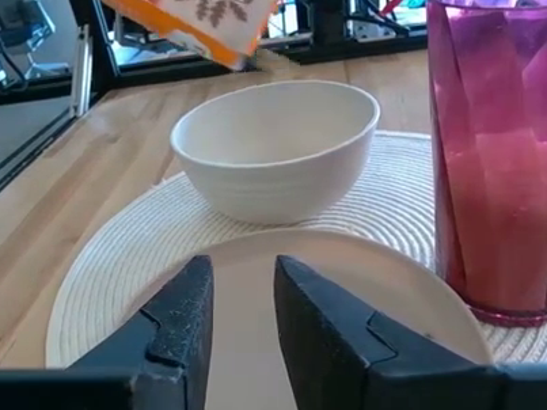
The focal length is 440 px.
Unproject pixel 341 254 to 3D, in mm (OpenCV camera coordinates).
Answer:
(41, 31, 283)

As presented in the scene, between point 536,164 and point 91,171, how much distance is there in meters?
0.400

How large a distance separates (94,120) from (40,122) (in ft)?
0.314

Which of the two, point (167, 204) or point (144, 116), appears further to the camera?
point (144, 116)

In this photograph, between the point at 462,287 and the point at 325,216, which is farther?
the point at 325,216

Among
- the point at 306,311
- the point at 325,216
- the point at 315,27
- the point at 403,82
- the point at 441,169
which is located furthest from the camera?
the point at 315,27

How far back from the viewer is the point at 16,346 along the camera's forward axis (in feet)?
0.845

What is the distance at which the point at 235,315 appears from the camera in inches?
10.25

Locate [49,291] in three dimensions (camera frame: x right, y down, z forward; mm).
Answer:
(-161, 62, 299)

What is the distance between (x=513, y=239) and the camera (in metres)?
0.212

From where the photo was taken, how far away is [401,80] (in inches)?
21.85

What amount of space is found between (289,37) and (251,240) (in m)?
0.490

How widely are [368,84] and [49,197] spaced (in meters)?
0.394

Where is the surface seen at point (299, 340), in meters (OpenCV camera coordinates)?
(0.005, 0.027, 0.091)

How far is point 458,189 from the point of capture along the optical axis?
21.4 centimetres

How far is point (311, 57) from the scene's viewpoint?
66.0cm

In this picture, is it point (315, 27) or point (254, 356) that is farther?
point (315, 27)

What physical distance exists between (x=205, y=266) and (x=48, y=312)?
0.773 ft

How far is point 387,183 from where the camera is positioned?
36.4 cm

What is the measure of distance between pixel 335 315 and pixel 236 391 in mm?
163

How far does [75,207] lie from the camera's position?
15.61 inches

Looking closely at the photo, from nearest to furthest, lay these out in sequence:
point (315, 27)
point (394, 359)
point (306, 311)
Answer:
point (394, 359) < point (306, 311) < point (315, 27)

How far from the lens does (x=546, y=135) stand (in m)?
0.180
